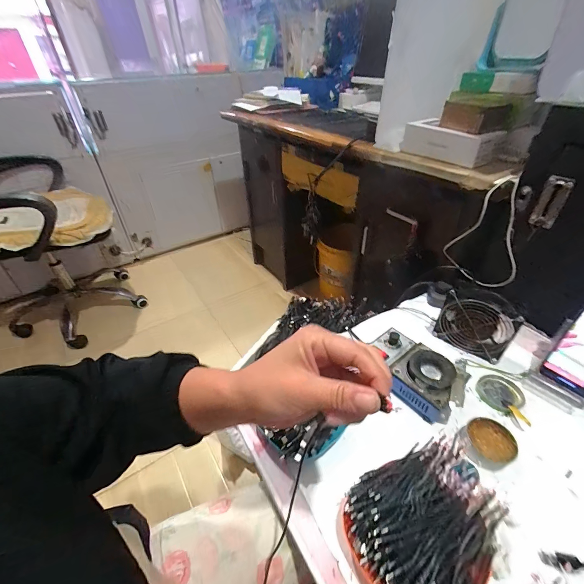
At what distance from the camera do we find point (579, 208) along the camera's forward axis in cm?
51.3

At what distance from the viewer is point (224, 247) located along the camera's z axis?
1864 mm

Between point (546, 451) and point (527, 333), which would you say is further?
point (527, 333)

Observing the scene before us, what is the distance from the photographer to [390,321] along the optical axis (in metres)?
0.646

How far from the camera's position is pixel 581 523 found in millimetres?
362

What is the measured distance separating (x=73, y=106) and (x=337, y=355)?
1610 mm

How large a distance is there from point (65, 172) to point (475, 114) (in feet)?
5.242

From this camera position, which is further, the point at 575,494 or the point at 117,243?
the point at 117,243

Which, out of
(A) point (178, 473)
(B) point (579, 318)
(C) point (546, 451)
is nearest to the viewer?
(C) point (546, 451)

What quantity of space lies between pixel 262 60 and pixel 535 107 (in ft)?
5.566

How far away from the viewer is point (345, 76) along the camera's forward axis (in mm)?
1242

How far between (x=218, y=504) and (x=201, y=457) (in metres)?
0.502

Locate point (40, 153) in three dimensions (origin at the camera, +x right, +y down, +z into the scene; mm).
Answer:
(-1051, -578, 1267)

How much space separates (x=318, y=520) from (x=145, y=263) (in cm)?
152.1

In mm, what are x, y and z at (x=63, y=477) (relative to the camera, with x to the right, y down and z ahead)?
(-212, 172, 281)

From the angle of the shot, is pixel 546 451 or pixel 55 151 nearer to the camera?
pixel 546 451

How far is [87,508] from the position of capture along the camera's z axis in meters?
0.283

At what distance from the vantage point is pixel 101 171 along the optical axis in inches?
58.42

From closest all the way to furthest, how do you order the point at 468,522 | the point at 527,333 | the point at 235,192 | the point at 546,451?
the point at 468,522, the point at 546,451, the point at 527,333, the point at 235,192

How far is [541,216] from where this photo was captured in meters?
0.538

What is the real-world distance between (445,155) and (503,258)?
9.56 inches

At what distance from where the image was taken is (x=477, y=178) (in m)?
0.558

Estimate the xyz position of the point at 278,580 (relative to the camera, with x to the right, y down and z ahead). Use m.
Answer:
(-0.017, 0.360, 0.378)
